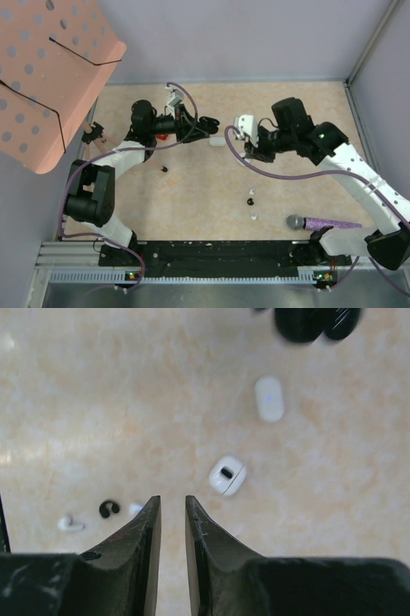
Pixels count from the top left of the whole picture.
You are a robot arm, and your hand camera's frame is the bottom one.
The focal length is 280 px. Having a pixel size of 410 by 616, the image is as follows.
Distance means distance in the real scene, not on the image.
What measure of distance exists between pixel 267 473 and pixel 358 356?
0.799 feet

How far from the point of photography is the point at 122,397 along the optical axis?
0.369 meters

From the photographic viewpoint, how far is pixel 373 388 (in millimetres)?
472

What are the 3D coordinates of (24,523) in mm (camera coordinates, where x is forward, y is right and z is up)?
(336, -233, -79)

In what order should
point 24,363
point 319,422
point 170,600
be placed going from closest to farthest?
point 24,363
point 170,600
point 319,422

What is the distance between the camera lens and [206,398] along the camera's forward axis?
399mm

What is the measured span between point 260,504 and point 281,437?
0.106m

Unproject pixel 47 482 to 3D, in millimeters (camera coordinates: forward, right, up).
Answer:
(344, -205, -26)

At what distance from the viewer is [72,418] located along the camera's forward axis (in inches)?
13.87

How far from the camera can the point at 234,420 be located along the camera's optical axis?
1.346ft

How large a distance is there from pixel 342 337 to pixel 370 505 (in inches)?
15.05

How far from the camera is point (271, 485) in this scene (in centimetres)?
42.5

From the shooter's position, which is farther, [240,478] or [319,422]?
[319,422]

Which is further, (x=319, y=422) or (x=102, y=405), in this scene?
(x=319, y=422)

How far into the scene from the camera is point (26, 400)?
337 millimetres

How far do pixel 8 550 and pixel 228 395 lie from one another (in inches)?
14.23

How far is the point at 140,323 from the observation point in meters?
0.375
